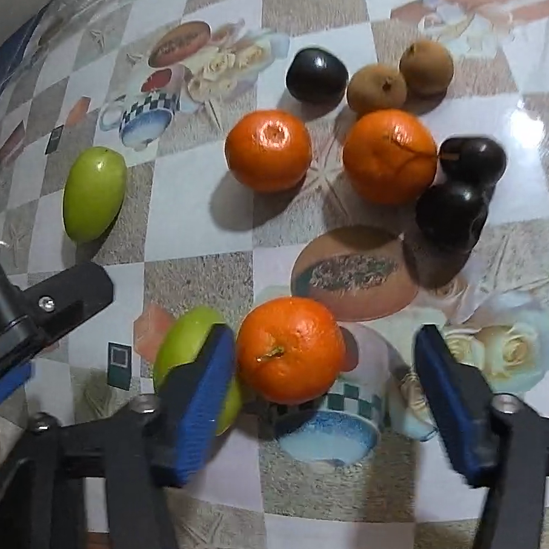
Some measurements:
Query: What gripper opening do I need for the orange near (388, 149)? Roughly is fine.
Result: 37 millimeters.
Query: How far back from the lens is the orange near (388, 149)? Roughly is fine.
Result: 137 millimeters.
